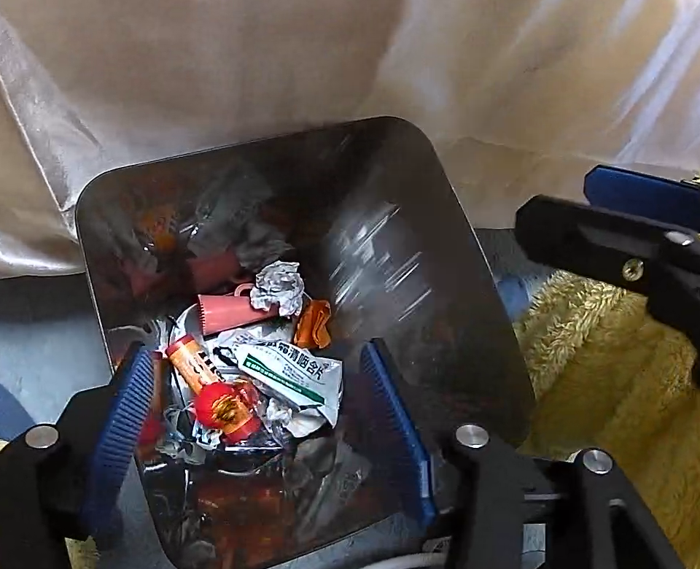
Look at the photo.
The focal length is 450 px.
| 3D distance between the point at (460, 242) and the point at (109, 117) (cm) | 19 |
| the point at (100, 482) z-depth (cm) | 7 |
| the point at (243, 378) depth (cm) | 37 |
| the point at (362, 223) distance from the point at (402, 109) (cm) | 11 |
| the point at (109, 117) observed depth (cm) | 16 |
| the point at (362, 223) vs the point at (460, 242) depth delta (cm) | 8 |
